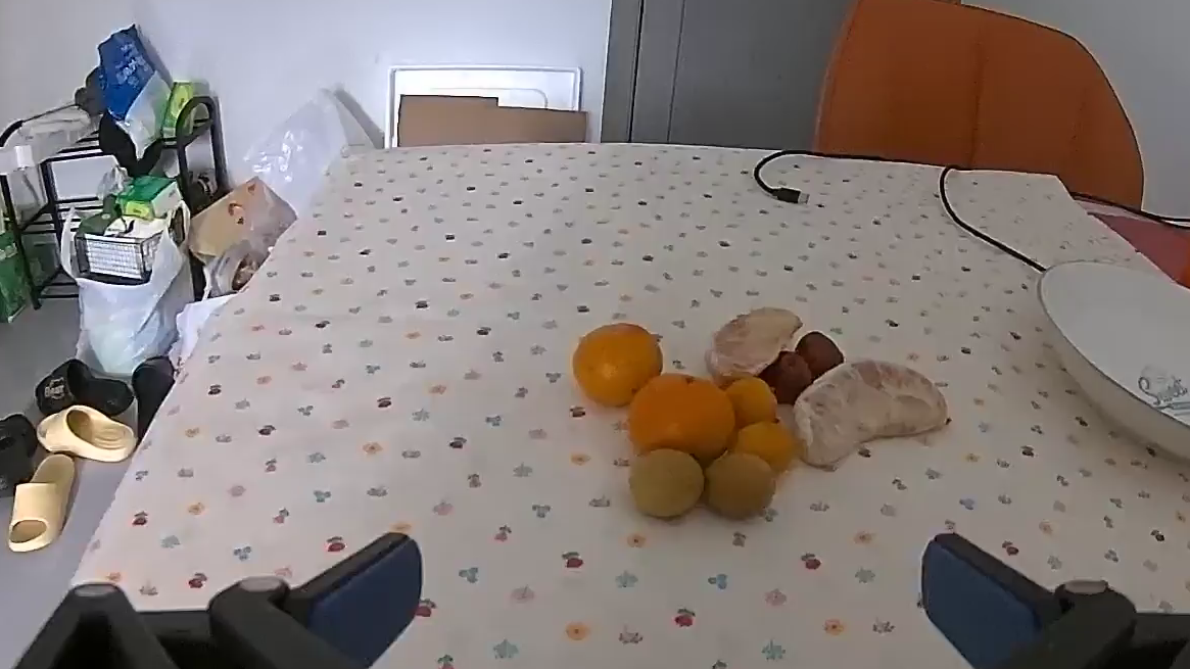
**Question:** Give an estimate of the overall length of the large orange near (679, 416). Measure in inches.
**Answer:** It comes to about 1.7 in.

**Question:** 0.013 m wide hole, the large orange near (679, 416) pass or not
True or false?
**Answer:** false

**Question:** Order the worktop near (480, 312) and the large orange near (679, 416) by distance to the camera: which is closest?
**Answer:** Going with the large orange.

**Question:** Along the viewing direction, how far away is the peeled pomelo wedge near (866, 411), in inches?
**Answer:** The depth is 13.4 in.

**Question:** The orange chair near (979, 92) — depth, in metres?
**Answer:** Depth: 0.883 m.

